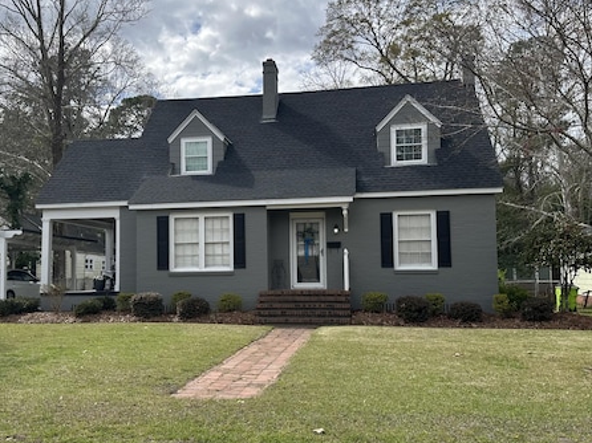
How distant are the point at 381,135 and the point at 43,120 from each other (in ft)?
61.3

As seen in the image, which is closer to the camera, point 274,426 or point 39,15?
point 274,426

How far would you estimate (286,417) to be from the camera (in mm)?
5630

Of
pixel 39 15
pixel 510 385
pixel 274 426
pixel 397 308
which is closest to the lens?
pixel 274 426

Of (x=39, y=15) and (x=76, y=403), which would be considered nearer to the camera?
(x=76, y=403)

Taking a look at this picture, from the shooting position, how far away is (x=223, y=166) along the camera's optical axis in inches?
743

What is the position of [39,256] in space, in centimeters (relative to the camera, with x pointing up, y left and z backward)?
(-168, 1231, -2830)

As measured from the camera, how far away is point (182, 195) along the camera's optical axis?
17605mm

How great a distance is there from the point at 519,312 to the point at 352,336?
224 inches

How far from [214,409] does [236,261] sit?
11.3 m

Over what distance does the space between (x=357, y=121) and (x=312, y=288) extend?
5.81 meters

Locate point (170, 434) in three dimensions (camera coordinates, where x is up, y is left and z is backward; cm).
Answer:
(-181, 107, -505)

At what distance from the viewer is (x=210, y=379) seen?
758cm

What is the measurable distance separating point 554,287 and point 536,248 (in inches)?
225

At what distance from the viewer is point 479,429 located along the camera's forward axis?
5335 millimetres

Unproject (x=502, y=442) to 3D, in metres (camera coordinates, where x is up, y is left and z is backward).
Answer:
(-1.78, -1.66, -4.97)

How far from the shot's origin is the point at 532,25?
10.3m

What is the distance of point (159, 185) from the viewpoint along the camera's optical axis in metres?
18.3

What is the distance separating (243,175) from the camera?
18.4 metres

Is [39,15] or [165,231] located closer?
[165,231]

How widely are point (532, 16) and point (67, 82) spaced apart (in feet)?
75.5

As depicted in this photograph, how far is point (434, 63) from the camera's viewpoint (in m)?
29.9

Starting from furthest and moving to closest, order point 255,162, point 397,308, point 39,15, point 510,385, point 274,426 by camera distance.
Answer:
point 39,15 > point 255,162 > point 397,308 > point 510,385 > point 274,426
